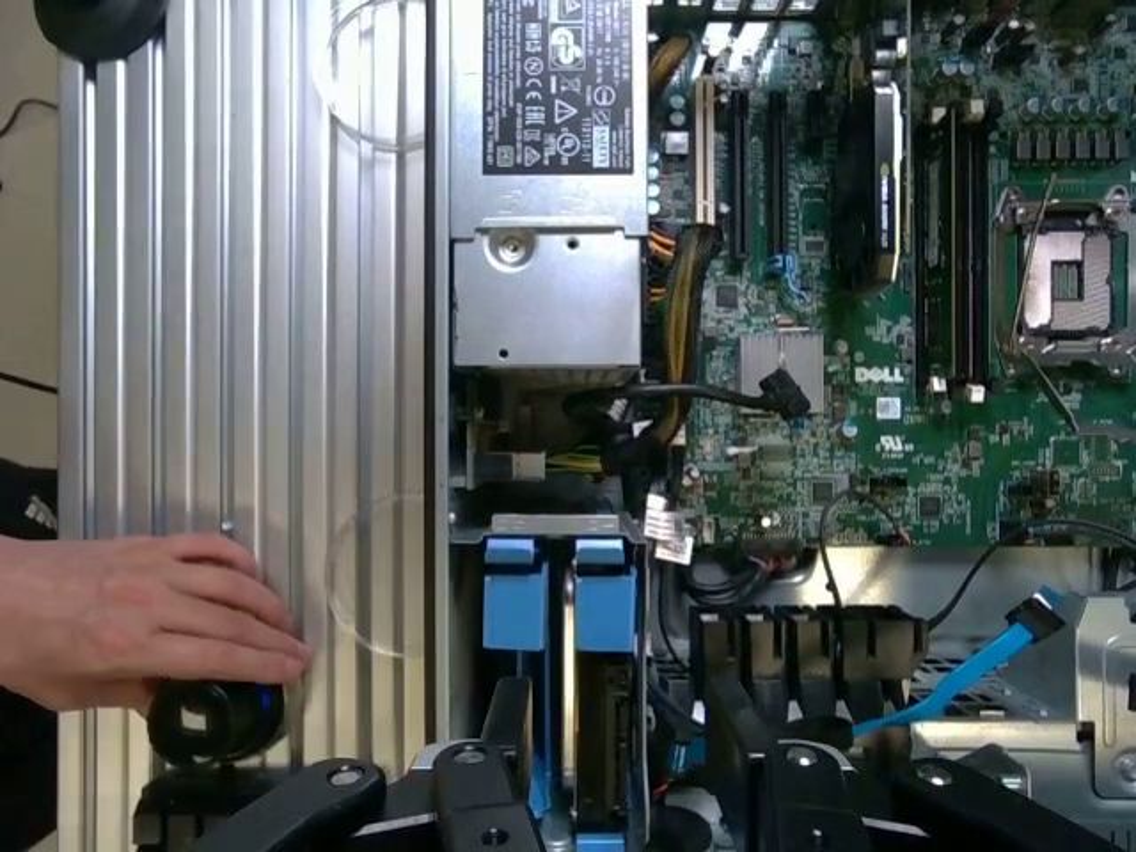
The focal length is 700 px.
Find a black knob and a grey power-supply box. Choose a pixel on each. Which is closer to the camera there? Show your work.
Black knob: pixel (215, 717), depth ≈ 35.7 cm
Grey power-supply box: pixel (542, 109), depth ≈ 23.3 cm
Compare the depths: 23.3 < 35.7
Closer: grey power-supply box
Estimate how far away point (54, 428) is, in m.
1.279
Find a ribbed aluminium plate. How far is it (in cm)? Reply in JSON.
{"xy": [251, 265], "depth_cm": 40.9}
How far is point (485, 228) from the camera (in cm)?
23.3
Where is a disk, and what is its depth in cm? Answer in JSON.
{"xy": [600, 696], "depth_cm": 25.0}
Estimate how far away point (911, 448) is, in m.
0.379
